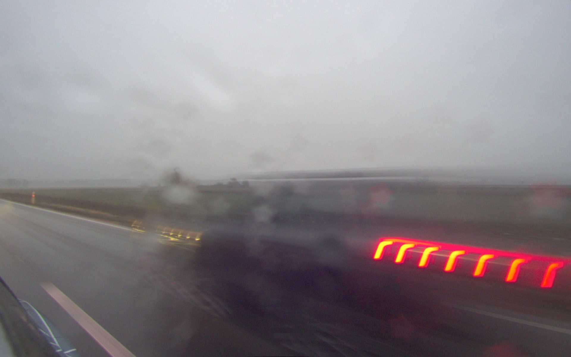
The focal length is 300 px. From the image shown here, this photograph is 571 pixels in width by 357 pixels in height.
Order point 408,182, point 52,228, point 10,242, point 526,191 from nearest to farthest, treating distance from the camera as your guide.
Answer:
point 526,191 → point 408,182 → point 10,242 → point 52,228

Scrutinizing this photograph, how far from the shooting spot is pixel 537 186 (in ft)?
5.15

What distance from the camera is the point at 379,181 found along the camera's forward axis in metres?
2.15

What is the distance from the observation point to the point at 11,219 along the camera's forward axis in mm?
13839

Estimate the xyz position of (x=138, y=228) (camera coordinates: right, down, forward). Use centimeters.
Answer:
(-568, 198, 1181)

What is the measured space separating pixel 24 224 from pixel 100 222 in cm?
263

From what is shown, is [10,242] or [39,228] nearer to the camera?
[10,242]

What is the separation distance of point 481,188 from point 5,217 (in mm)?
19879

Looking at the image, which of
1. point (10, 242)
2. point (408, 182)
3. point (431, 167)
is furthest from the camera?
point (10, 242)

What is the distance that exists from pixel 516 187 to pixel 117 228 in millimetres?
12024

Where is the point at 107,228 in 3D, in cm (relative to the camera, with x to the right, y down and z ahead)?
(-640, 184, 1092)

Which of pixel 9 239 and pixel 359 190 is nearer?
pixel 359 190

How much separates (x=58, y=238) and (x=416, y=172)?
9.86 meters

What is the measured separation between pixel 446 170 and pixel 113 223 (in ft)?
45.6

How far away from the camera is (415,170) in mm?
2121

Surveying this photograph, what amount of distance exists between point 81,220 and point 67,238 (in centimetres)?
653

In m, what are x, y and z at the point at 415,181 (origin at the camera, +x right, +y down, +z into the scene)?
(0.92, 0.02, 2.03)

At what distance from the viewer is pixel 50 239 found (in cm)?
852

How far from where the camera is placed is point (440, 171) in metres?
1.99

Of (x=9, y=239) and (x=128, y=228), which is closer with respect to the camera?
(x=9, y=239)

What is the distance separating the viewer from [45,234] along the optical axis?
31.0ft

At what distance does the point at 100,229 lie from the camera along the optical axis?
10.8m

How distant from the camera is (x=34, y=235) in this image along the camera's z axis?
914 cm
